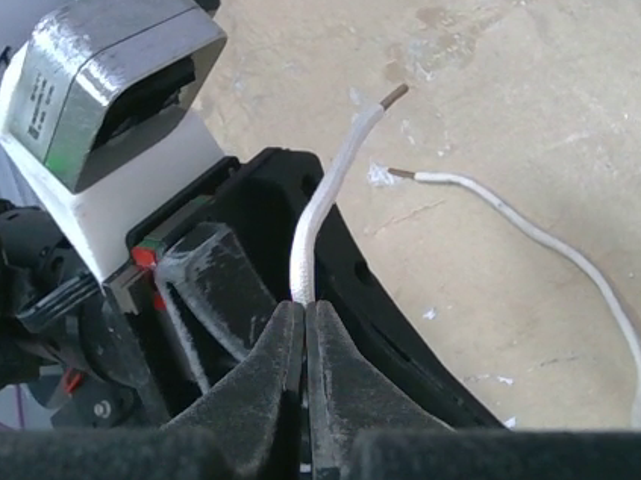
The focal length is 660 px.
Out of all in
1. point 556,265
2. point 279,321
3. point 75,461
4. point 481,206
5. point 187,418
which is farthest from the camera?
point 481,206

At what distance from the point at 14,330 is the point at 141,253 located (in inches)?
3.11

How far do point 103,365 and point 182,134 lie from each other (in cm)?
7.7

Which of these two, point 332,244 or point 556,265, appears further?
point 556,265

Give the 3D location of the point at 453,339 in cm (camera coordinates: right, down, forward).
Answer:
(7.3, 5.5, 36.1)

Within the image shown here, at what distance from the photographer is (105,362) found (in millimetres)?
203

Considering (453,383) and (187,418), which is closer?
(187,418)

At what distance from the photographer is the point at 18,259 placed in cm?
22.0

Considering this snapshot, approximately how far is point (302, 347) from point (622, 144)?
257mm

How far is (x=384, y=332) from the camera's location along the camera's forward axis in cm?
19.6

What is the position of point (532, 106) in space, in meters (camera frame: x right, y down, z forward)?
(0.110, -0.069, 0.343)

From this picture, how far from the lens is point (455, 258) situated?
0.363 m

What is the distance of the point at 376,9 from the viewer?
40.3 centimetres

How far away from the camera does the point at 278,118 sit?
17.53 inches

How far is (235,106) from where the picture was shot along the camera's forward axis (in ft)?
1.540

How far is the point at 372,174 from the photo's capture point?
0.398m

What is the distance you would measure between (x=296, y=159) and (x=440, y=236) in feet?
0.627
